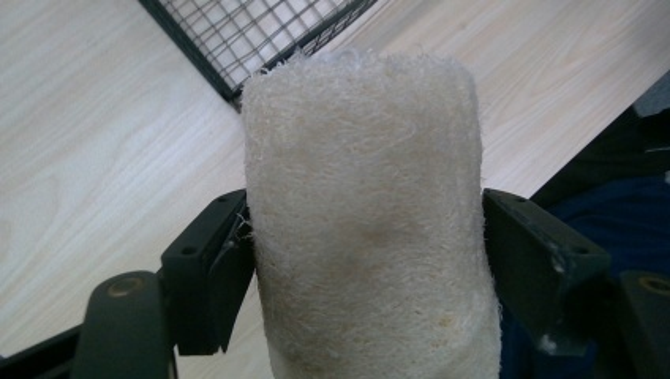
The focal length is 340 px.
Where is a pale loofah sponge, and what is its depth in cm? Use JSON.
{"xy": [380, 303], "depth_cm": 7.4}
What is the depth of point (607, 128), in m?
0.36
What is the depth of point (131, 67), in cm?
22.3
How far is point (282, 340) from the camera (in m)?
0.08
